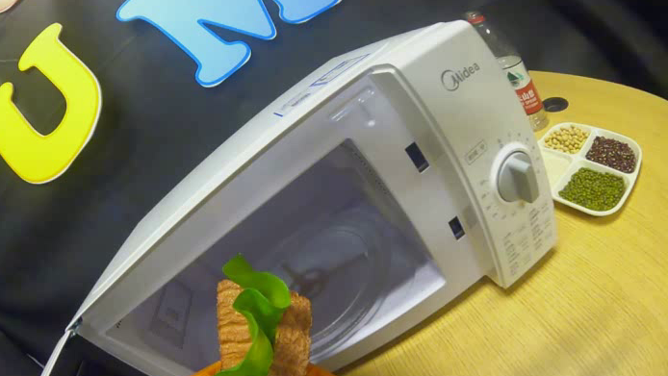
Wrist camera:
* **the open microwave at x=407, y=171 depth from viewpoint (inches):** 8.2
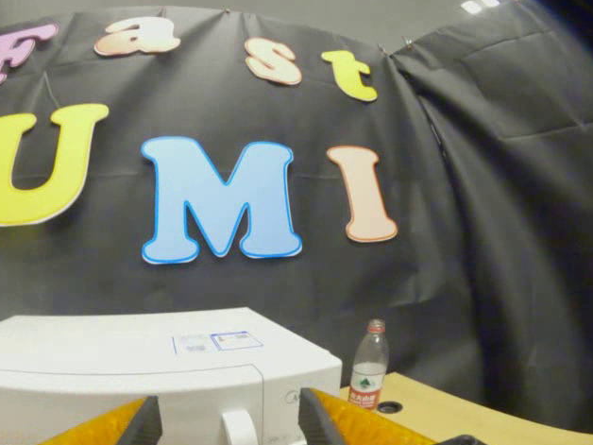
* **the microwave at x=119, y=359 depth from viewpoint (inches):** 8.3
